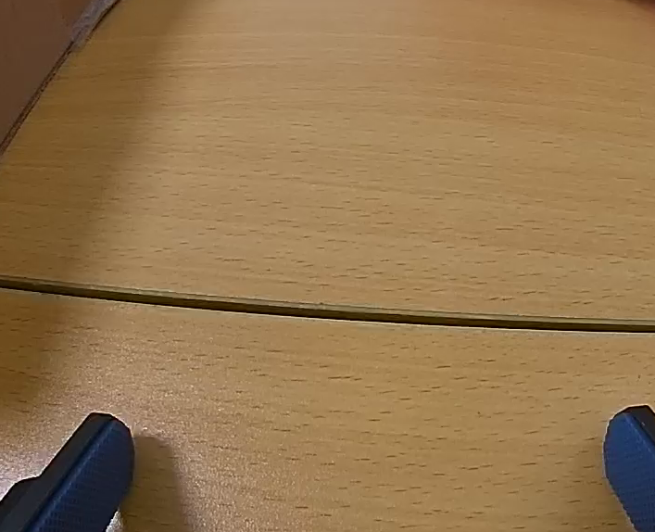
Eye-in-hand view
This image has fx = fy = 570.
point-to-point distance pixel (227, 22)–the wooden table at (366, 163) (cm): 9.6
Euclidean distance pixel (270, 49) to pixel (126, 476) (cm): 14.9
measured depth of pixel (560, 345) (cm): 12.1
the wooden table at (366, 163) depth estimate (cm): 15.6
